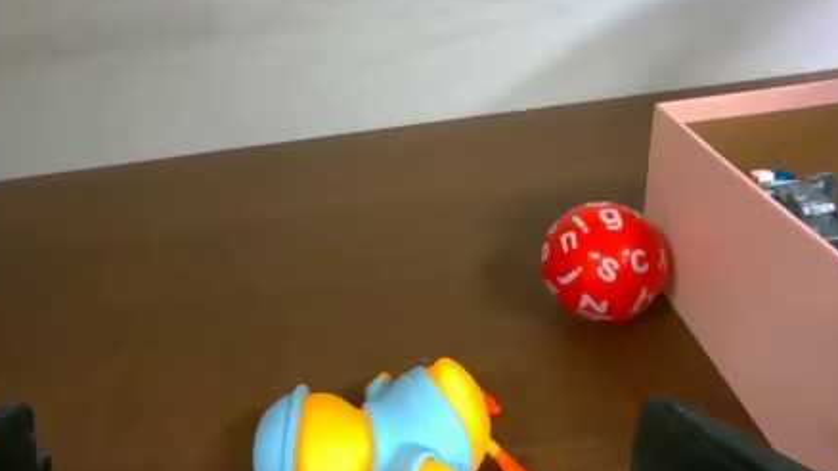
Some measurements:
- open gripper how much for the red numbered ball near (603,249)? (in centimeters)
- 6.3 centimeters
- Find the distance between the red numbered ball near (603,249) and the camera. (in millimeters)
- Roughly 318 millimeters from the viewpoint.
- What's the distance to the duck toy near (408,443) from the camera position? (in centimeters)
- Its depth is about 24.9 centimeters.
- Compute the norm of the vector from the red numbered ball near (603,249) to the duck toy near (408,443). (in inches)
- Looks like 5.8 inches.
